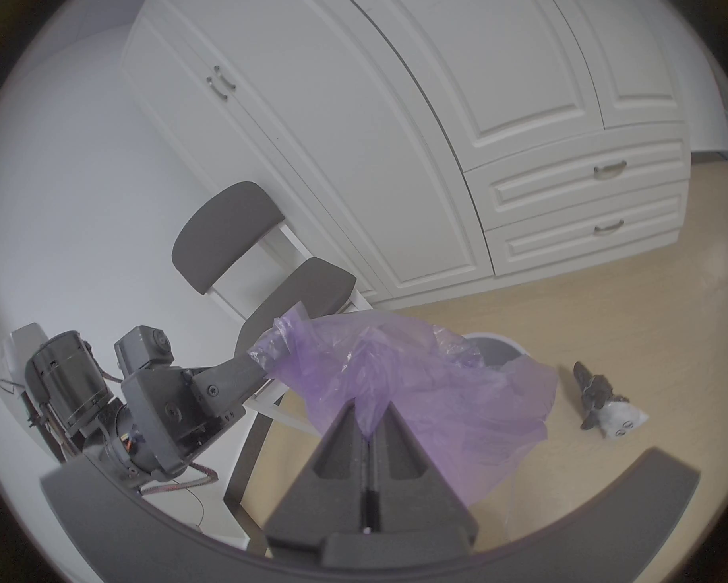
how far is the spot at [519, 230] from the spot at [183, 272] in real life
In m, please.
about 1.025 meters

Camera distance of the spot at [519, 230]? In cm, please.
about 48.3 centimeters

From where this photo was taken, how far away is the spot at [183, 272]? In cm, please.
about 52.9 centimeters

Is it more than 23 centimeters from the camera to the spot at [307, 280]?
yes

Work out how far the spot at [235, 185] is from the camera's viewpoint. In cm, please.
about 54.3 centimeters

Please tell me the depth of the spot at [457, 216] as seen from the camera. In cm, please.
about 52.1 centimeters

